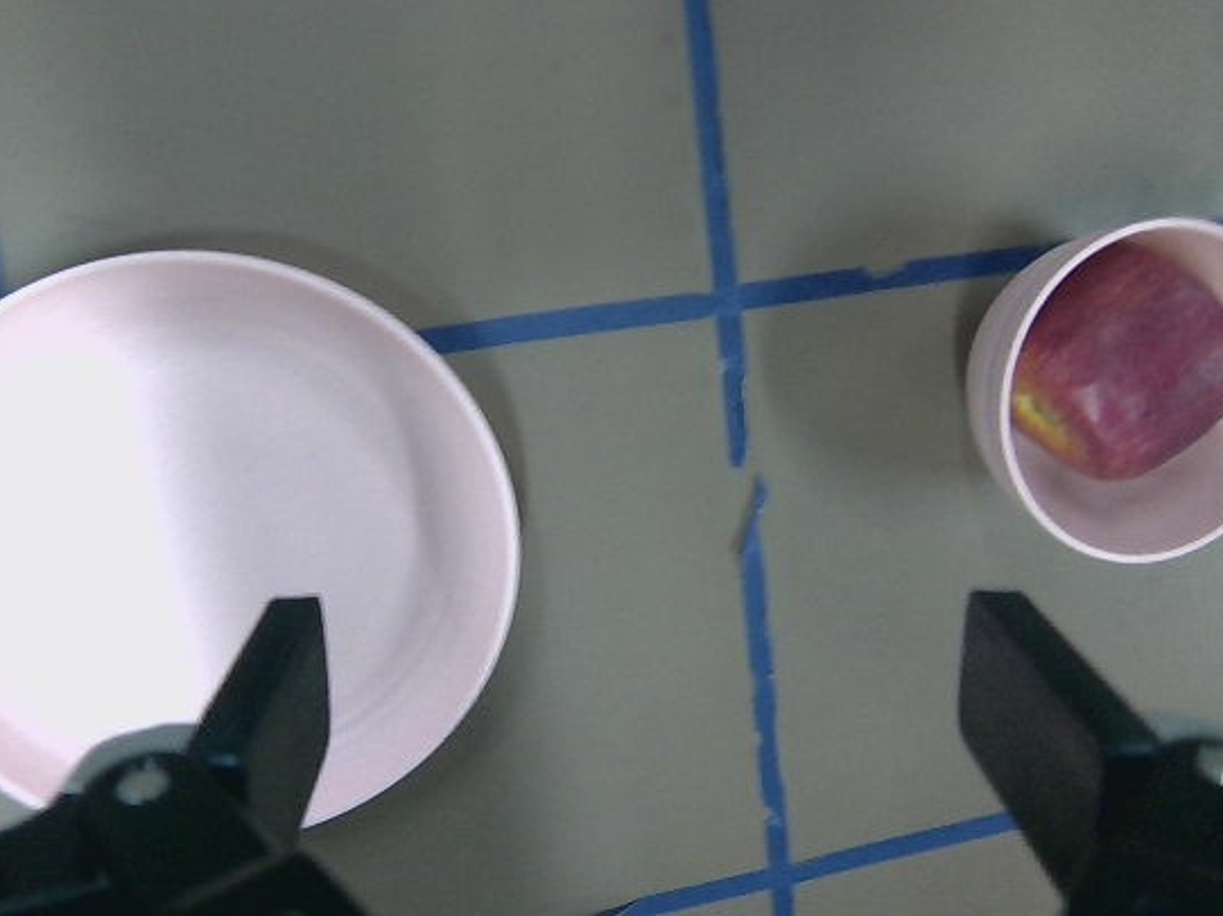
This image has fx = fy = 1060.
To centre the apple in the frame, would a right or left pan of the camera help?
Right
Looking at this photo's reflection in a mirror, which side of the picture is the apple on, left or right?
Left
